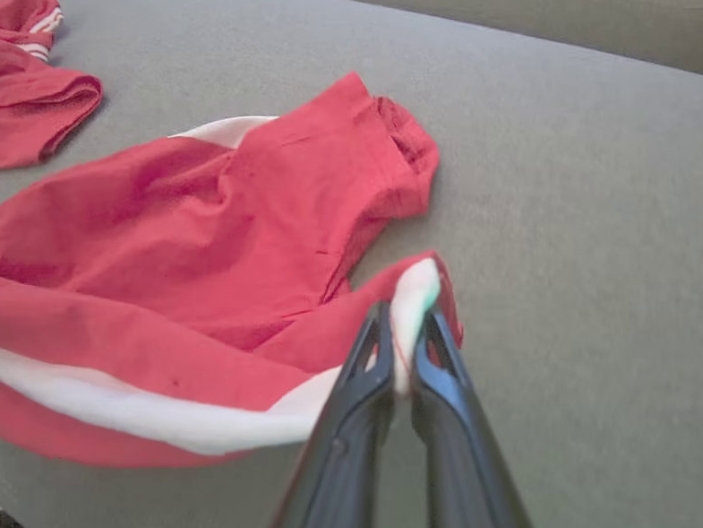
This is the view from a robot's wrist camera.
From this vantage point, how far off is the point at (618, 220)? 25.8 centimeters
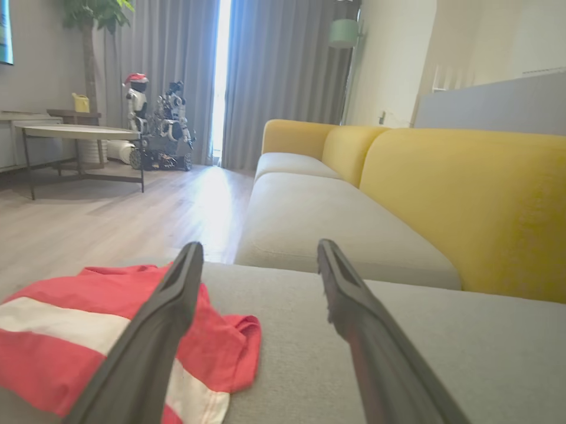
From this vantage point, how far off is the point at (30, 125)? 189.3 centimeters
